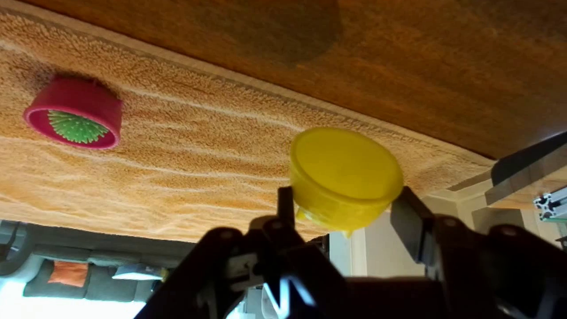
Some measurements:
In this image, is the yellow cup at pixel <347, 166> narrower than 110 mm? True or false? True
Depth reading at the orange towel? 319 mm from the camera.
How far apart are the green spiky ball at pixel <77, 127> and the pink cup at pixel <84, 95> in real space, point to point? That's roughly 26 mm.
